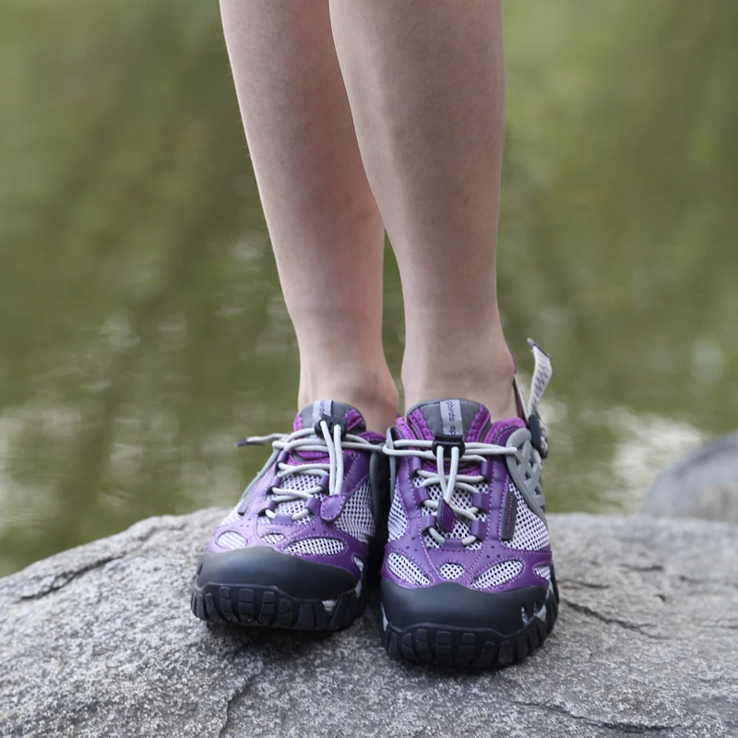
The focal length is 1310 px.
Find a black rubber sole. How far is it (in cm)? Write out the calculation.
Location: (273, 607)
Edges: (190, 601), (360, 613)
Span in pixels = √((360 − 190)² + (613 − 601)²) = 170 px
Actual span ≈ 9.8 cm
Distance from the camera = focal length × actual span / span in pixels = 1310 × 9.8 / 170 = 75.5 cm
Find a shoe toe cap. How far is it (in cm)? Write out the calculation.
Location: (459, 607)
Edges: (382, 605), (539, 609)
Span in pixels = √((539 − 382)² + (609 − 605)²) = 157 px
Actual span ≈ 9.0 cm
Distance from the camera = focal length × actual span / span in pixels = 1310 × 9.0 / 157 = 75.1 cm
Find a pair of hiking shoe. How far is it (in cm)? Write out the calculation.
Location: (398, 521)
Edges: (205, 549), (545, 518)
Span in pixels = √((545 − 205)² + (549 − 518)²) = 341 px
Actual span ≈ 20.6 cm
Distance from the camera = focal length × actual span / span in pixels = 1310 × 20.6 / 341 = 79.1 cm
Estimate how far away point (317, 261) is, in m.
0.863
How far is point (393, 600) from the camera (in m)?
0.763
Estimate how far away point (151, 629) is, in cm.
80.0
